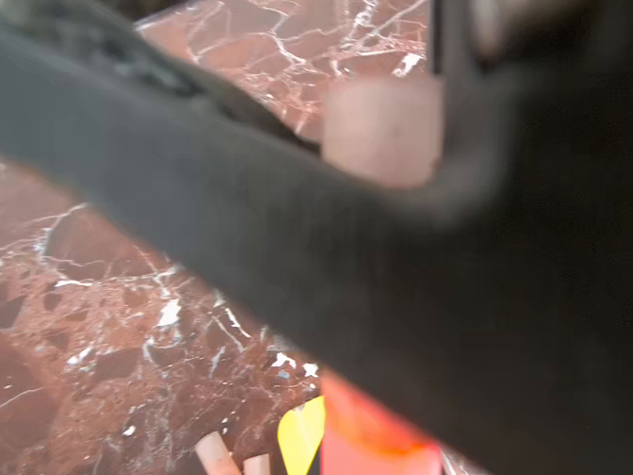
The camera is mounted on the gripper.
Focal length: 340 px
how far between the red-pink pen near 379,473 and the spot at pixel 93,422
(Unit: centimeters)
28.6
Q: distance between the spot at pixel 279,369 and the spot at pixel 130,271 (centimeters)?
15.9
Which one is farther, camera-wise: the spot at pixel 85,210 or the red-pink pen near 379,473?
spot at pixel 85,210
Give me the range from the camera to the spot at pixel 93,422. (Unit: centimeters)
27.6
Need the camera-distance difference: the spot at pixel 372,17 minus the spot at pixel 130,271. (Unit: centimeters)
14.8
